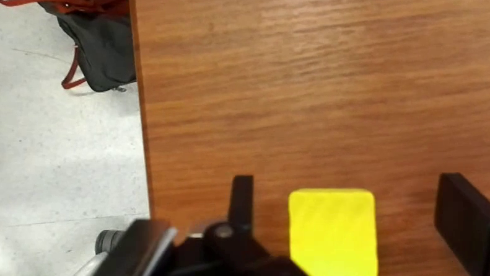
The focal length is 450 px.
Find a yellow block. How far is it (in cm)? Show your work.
Position in the image: (331, 213)
Opposite edges: (290, 234), (375, 234)
Size in the image = 375 - 290 = 85 px
Physical size ≈ 3.1 cm
Depth = focal length · physical size / size in the image = 450 · 3.1 / 85 = 16.4 cm
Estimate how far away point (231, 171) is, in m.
0.199
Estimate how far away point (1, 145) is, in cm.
107.0
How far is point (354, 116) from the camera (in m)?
0.191
